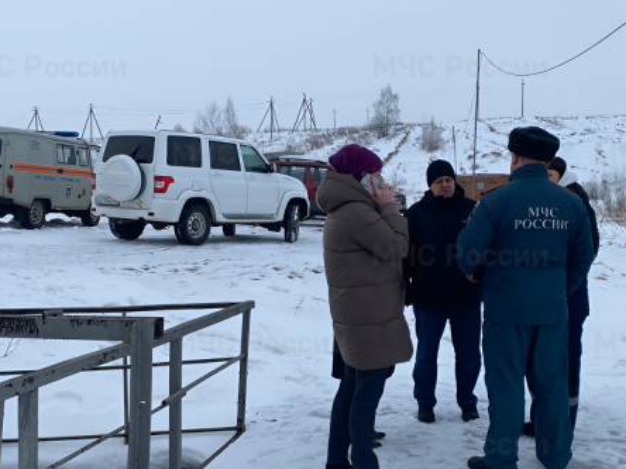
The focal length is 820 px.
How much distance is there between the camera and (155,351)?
7.80 meters

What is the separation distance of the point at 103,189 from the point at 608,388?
854 centimetres

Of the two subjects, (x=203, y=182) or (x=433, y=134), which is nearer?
(x=203, y=182)

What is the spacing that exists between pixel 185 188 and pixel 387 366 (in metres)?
9.32

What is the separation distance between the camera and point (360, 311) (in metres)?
3.93

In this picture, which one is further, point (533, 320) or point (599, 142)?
point (599, 142)

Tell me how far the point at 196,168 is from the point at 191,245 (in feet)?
4.10

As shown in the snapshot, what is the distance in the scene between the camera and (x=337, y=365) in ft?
14.6

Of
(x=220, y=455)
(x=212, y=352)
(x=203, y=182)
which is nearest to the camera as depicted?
(x=220, y=455)

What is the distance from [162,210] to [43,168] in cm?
493

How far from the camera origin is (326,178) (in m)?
4.03

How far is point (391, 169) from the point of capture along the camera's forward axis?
37.3 meters

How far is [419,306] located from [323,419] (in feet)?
3.81

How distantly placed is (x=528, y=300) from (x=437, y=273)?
0.84 metres

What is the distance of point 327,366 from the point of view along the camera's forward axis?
24.3 feet

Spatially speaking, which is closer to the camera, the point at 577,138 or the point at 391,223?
the point at 391,223

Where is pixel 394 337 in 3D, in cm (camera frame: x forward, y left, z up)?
(395, -39, -50)

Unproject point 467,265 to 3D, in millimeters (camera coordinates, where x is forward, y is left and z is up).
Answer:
(4273, -798, -162)

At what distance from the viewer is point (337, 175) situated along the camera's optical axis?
4.01m

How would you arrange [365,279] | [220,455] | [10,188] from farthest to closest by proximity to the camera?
[10,188]
[220,455]
[365,279]

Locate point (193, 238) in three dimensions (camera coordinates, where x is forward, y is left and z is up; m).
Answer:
(13.17, 1.92, -0.07)

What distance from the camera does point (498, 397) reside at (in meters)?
4.27

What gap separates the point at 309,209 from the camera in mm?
16123
